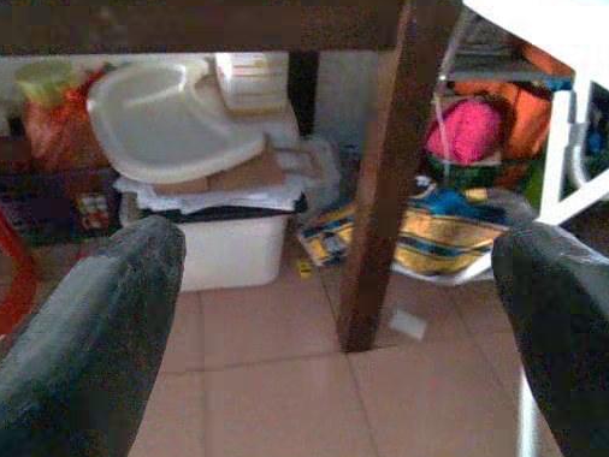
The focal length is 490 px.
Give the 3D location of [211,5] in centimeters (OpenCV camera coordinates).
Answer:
(-9.2, -22.0, 47.1)

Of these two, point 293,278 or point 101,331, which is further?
point 293,278

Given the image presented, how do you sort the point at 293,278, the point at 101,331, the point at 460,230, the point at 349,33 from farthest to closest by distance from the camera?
the point at 293,278 > the point at 460,230 > the point at 349,33 > the point at 101,331

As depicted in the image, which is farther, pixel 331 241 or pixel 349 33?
pixel 331 241

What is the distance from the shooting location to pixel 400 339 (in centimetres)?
98.1

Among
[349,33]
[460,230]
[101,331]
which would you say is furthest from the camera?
[460,230]

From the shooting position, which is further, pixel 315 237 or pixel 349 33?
pixel 315 237

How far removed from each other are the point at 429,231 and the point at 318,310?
0.284 metres

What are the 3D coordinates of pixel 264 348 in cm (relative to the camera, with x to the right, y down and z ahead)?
(-7.8, 23.0, 94.6)

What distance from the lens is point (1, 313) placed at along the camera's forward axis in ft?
2.809

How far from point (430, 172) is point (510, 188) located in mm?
199

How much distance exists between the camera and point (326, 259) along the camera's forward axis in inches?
41.94

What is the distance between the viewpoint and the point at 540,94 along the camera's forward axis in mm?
1013

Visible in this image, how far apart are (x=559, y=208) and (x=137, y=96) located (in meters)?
0.865

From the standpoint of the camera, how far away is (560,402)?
79 mm

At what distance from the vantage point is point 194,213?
35.30 inches

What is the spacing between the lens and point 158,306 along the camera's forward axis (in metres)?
0.085

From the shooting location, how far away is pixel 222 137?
38.47 inches

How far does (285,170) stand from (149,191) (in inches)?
10.39

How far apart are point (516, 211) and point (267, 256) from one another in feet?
1.584

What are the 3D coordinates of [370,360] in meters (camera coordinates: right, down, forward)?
(0.125, 0.251, 0.942)

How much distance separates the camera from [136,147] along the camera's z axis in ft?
3.091

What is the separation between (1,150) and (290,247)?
64.2cm
